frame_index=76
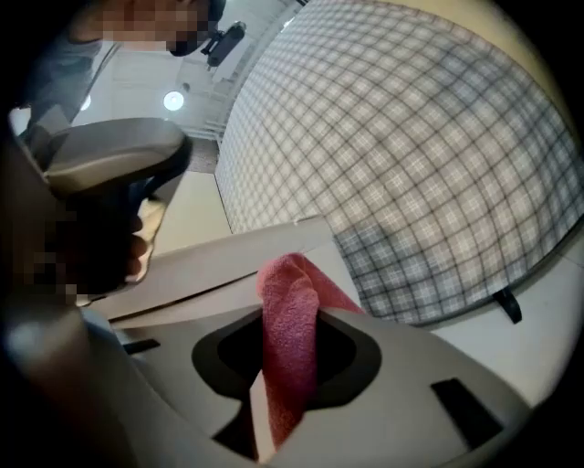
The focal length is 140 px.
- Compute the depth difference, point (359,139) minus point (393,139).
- 0.066 metres
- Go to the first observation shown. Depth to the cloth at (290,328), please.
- 0.079 metres
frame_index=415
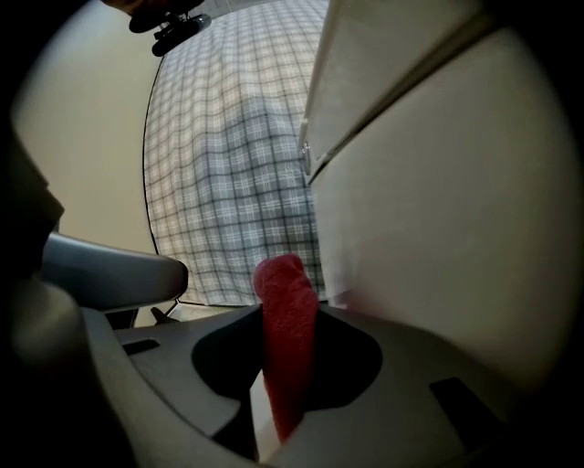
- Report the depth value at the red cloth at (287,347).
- 0.073 metres
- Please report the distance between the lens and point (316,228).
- 0.387 metres
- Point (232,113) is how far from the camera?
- 0.342 metres
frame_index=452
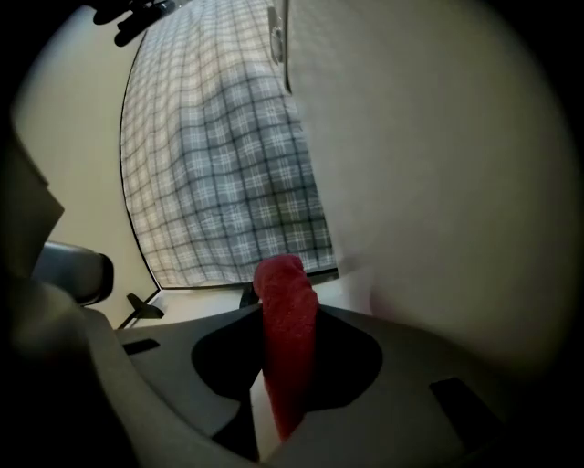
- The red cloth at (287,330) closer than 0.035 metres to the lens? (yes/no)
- no
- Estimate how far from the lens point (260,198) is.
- 0.326 metres
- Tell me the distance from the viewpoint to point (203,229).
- 0.330 metres
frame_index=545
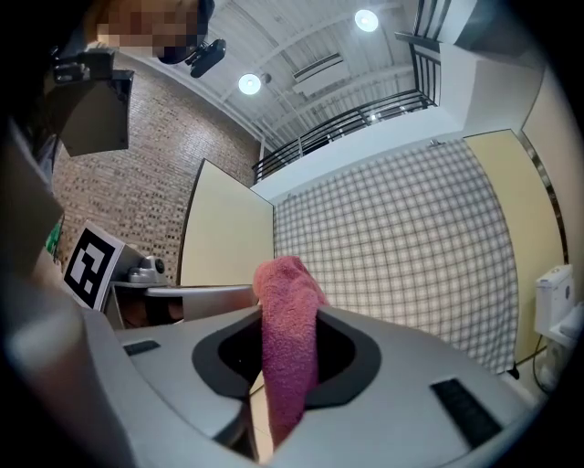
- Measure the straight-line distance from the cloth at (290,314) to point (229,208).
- 1.018 metres
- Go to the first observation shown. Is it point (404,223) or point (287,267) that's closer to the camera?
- point (287,267)
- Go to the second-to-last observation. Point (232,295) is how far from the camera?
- 0.388 metres
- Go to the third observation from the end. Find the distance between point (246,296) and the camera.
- 0.445 metres
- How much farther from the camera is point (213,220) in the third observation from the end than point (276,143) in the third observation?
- 0.122 metres
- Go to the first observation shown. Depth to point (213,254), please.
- 0.165 metres
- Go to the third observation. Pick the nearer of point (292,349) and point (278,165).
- point (292,349)
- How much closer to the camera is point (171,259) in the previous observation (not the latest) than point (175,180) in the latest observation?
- 1.370 metres
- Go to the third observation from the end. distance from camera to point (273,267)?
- 0.102 metres
